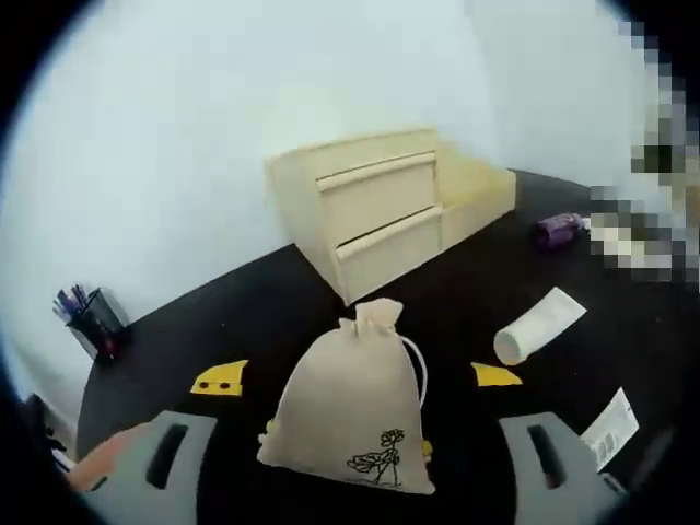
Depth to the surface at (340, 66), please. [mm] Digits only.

302

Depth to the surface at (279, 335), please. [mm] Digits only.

201

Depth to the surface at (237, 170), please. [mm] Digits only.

299

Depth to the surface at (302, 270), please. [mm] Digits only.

295

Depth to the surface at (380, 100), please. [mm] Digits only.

366

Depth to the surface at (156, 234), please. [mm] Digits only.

258

